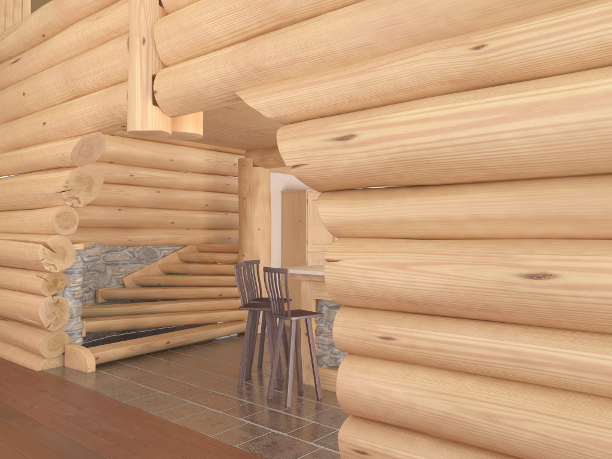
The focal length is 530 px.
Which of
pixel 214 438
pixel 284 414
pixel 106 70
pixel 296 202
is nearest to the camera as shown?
pixel 214 438

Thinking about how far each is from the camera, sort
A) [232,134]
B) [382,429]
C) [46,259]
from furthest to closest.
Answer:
[232,134] → [46,259] → [382,429]

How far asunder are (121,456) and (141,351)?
315 cm

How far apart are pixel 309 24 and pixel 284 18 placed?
13.8 inches

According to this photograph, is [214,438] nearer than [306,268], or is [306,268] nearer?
[214,438]

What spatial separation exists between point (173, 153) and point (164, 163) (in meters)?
0.24

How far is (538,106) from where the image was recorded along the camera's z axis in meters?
2.58

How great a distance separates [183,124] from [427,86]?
2.80 m

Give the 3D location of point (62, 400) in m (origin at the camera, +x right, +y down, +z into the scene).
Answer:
(-2.40, 1.68, 5.23)

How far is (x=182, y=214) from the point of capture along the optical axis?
933 cm

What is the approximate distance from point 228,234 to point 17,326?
4.06 metres

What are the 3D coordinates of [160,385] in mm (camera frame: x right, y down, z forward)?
(-1574, 1690, 5732)

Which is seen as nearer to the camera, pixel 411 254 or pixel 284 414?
pixel 411 254

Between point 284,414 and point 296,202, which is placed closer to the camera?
point 284,414

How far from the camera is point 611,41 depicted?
2.46 meters

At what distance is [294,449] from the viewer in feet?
13.3

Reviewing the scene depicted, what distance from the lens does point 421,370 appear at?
3092mm

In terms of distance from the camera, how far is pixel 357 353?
341 cm

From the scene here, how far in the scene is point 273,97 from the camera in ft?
12.7

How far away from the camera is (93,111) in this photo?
5.54m

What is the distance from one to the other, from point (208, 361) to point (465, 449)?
4.42 m

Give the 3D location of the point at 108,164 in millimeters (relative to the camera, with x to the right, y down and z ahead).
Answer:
(-3103, -1028, 8326)

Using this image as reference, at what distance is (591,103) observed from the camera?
2.42 m
